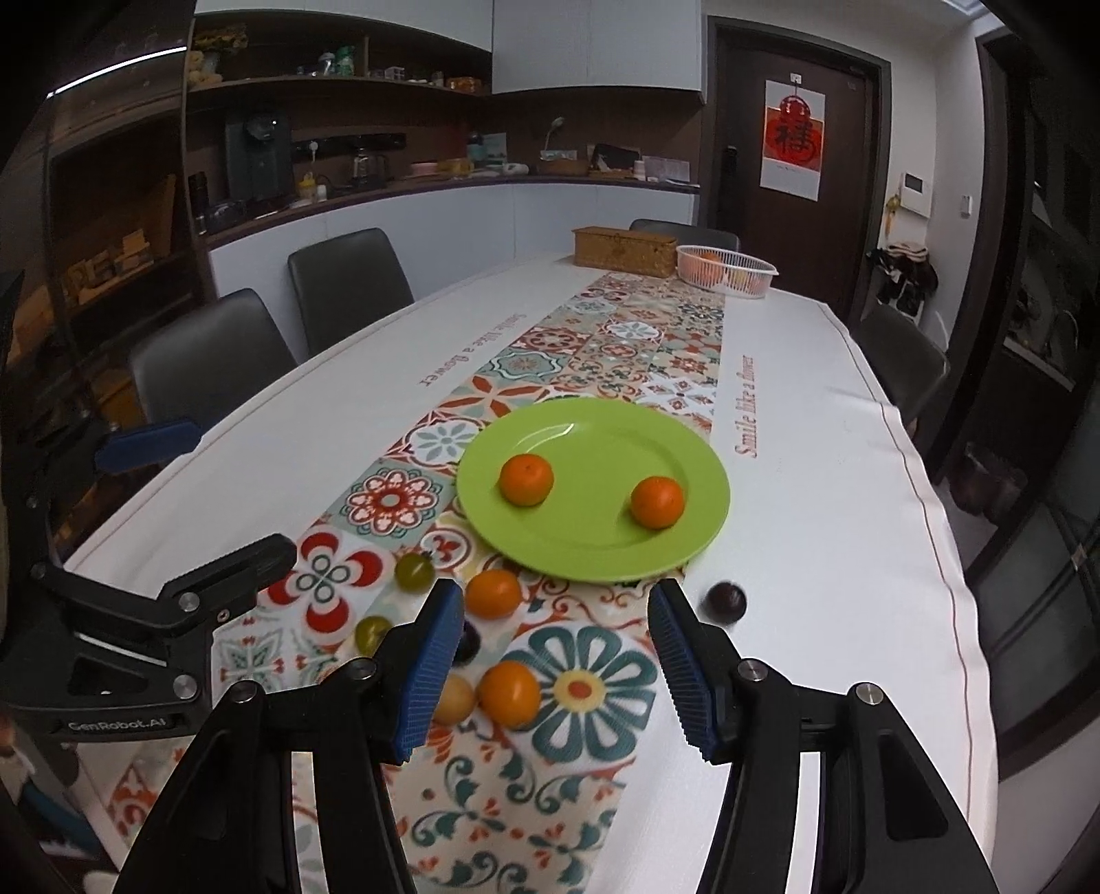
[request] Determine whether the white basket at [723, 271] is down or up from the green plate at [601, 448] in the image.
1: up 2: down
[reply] 1
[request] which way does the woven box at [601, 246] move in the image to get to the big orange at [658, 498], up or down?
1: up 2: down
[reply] 2
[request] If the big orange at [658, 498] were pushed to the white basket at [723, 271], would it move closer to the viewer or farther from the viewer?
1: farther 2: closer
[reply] 1
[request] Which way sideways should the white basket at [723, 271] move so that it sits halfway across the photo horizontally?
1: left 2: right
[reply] 1
